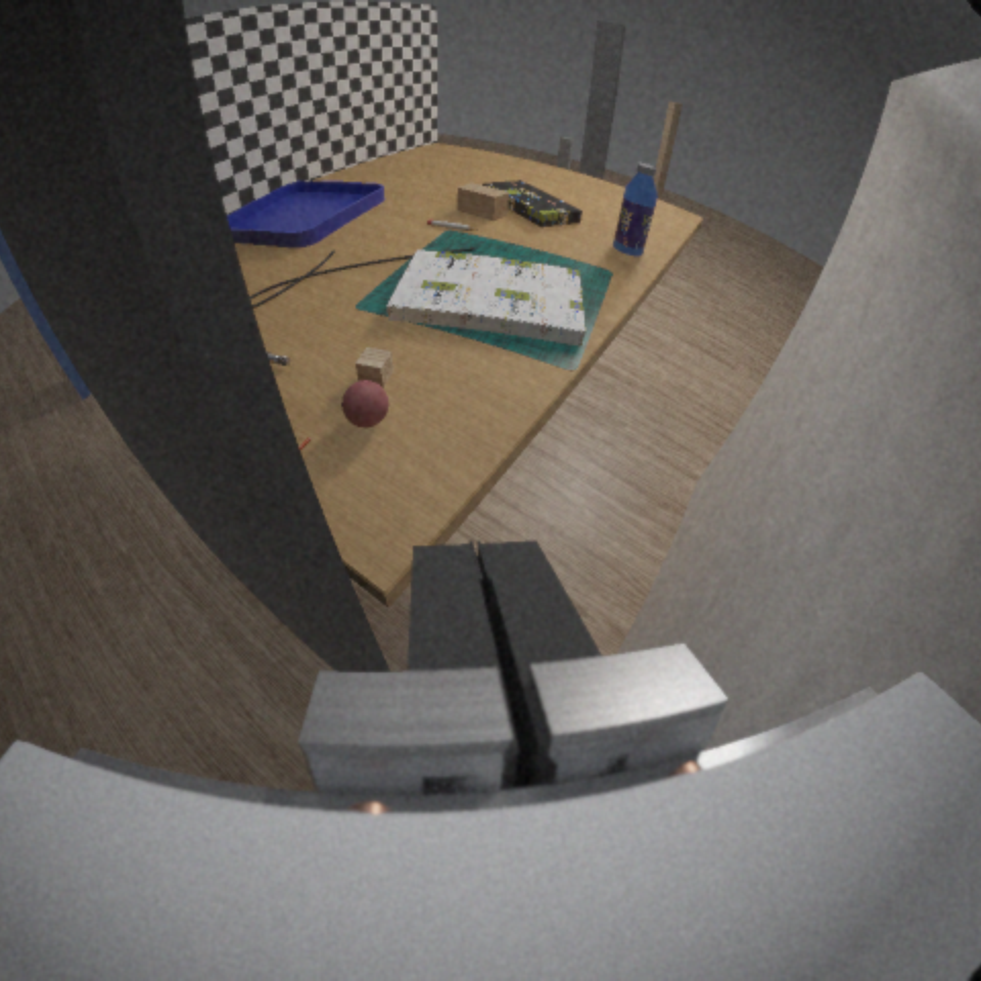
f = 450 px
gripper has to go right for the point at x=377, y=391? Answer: No.
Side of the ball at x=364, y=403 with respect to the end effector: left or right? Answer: Left.
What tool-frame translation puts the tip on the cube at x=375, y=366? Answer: Left: 0.058 metres, up: 0.042 metres and forward: 0.346 metres.
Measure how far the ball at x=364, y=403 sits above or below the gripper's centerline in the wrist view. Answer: Up: 0.012 metres.
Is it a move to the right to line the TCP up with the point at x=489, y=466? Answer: Yes.
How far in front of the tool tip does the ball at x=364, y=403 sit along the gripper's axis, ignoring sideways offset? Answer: About 0.294 metres.
